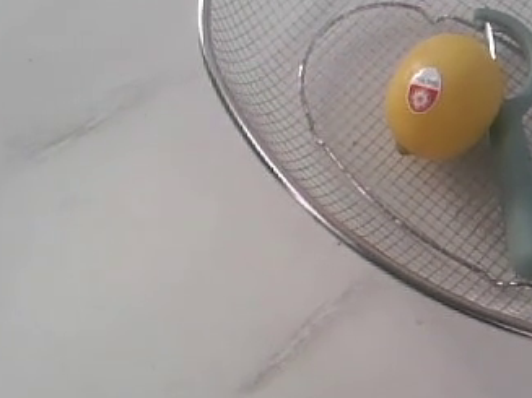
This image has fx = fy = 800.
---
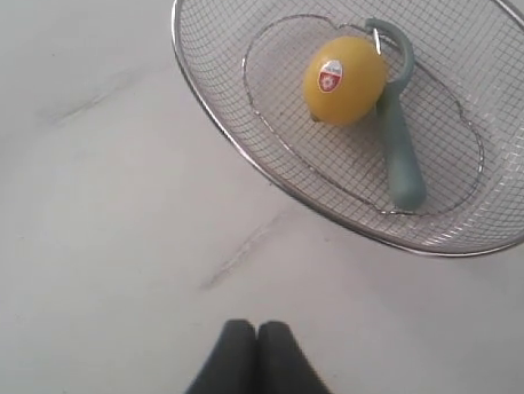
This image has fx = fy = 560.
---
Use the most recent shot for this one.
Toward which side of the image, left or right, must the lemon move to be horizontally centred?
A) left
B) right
A
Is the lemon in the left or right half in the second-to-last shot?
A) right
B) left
A
